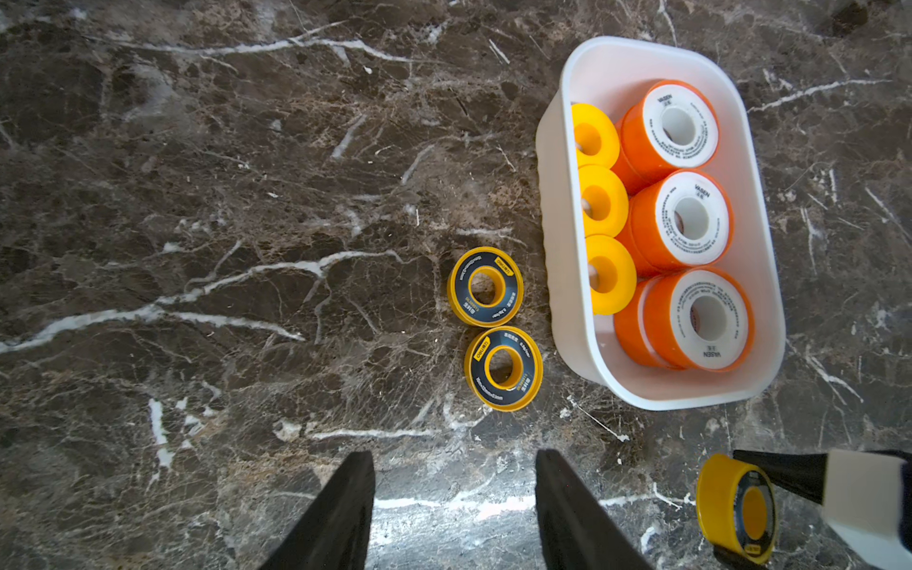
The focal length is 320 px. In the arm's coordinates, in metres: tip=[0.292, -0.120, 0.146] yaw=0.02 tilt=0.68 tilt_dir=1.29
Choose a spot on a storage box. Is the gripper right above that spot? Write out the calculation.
Storage box: at (556, 297)
Where the gripper would land: (408, 395)
Offset right in the picture ~ 0.107 m
Offset up in the picture ~ 0.065 m
Picture right, in the arm's axes = (cos(yaw), sin(yaw)) = (cos(0.02), sin(0.02)) = (1.000, 0.020)
Picture up, in the arm's axes = (-sin(yaw), cos(yaw)) = (-0.020, 1.000)
Move = offset right * picture right + offset up * picture up = 0.107 * (1.000, 0.020) + 0.065 * (-0.020, 1.000) = (0.106, 0.067) m
Goal = tip + move = (0.292, -0.120) + (0.106, 0.067) = (0.398, -0.053) m
Distance to move = sqrt(0.106**2 + 0.067**2) = 0.125 m
Lined up (within 0.02 m)? 0.125 >= 0.02, so no
